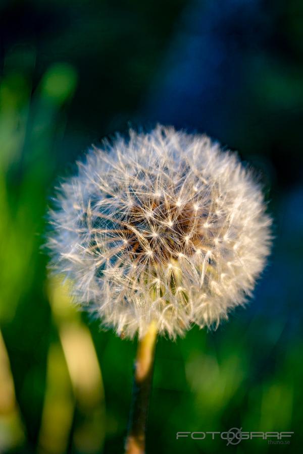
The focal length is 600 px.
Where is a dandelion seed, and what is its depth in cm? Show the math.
Location: (160, 233)
Opposite edges: (49, 238), (269, 227)
Apparent size = √((269 − 49)² + (238 − 227)²) = 220 px
True size ≈ 4.5 cm
Distance = focal length × true size ÷ apparent size = 600 × 4.5 ÷ 220 = 12.3 cm
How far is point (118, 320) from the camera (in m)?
0.121
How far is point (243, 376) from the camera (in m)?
0.156
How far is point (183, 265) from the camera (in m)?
0.116
